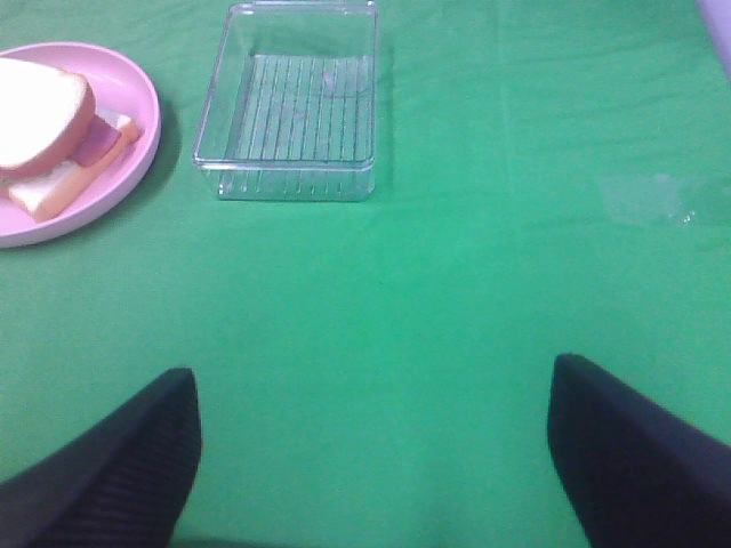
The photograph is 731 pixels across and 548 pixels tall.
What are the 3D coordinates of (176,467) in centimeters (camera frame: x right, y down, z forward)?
(-3.5, 4.0, 10.6)

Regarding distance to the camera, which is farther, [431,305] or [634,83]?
[634,83]

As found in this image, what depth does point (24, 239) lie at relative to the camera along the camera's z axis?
0.402 metres

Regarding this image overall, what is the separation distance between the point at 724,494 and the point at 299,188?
1.245 ft

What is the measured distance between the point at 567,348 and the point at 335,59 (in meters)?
0.332

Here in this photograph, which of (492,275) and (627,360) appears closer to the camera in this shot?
(627,360)

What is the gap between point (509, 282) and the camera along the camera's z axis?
15.77 inches

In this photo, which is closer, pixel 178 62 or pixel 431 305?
pixel 431 305

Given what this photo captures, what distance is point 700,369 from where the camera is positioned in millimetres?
364

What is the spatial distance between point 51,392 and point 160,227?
0.439ft

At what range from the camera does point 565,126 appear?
482 millimetres

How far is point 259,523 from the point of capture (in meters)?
0.320

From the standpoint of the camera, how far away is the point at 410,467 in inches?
13.15

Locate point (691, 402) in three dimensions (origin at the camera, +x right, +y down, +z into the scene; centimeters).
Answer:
(19.9, 9.1, 35.2)

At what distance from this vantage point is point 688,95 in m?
0.499

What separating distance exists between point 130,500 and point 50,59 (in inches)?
20.67

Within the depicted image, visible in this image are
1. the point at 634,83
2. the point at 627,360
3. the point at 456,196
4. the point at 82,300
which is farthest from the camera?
the point at 634,83

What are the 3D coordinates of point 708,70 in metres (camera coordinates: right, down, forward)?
(0.306, -0.164, 0.515)

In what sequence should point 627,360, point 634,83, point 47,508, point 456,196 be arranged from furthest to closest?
point 634,83 > point 456,196 > point 627,360 > point 47,508

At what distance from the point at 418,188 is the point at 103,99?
286 millimetres

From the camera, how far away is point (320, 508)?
0.323 m

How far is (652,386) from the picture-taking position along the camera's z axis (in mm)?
358

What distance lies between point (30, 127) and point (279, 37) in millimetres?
233
